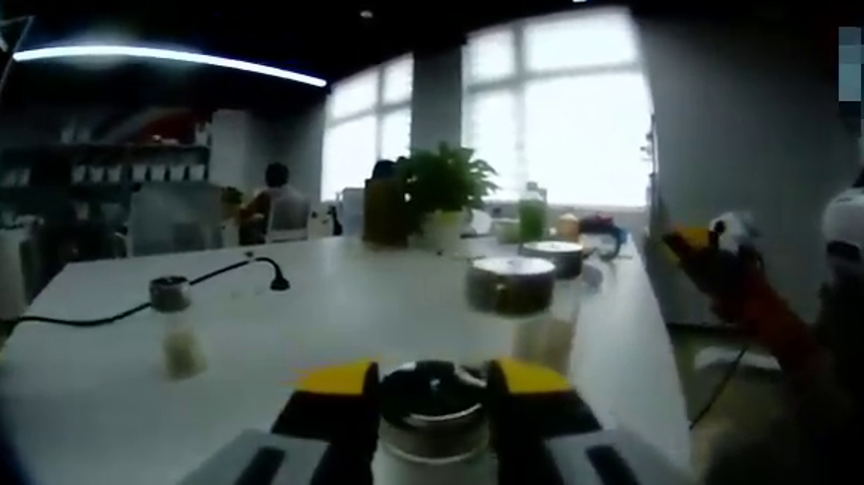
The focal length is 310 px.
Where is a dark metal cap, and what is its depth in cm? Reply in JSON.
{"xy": [506, 286], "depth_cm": 16.3}
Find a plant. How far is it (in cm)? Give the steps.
Pixel: (446, 179)
Endpoints: (405, 189), (492, 167)
Apparent size = √((492 − 405)² + (189 − 167)²) = 90 px
Physical size ≈ 31.4 cm
Distance = focal length × physical size ÷ apparent size = 310 × 31.4 ÷ 90 = 108.2 cm
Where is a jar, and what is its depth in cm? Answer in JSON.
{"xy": [185, 360], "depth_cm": 19.5}
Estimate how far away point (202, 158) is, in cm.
378.5
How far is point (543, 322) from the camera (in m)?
0.169
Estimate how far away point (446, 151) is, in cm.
111.2
